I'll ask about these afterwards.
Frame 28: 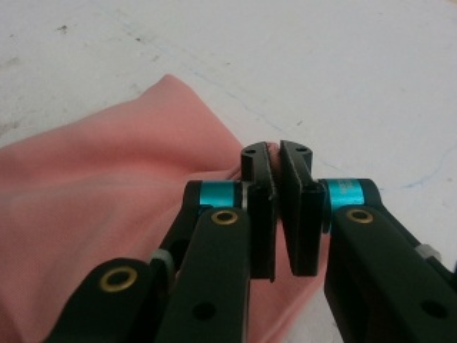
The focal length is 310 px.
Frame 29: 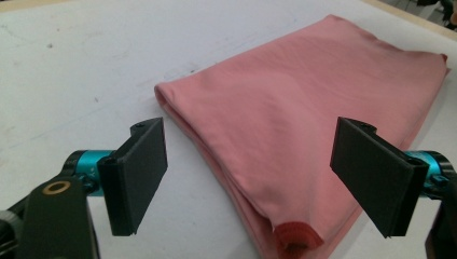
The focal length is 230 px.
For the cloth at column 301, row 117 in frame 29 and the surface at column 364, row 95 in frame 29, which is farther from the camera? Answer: the surface at column 364, row 95 in frame 29
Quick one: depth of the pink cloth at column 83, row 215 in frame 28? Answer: about 15.4cm
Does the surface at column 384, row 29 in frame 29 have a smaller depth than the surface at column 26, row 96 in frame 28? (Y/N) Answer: N
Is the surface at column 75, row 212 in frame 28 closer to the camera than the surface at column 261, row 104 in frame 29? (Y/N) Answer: Y
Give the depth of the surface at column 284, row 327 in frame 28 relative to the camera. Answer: about 12.7cm
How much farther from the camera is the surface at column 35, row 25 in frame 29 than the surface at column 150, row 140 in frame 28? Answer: 8.7cm
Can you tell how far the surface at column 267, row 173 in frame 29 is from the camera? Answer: about 16.5cm
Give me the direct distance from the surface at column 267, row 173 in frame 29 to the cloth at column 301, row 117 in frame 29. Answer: about 6.8cm
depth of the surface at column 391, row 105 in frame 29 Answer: about 24.5cm
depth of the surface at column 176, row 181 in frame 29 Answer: about 16.4cm
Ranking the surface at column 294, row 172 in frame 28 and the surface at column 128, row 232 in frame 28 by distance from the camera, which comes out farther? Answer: the surface at column 128, row 232 in frame 28
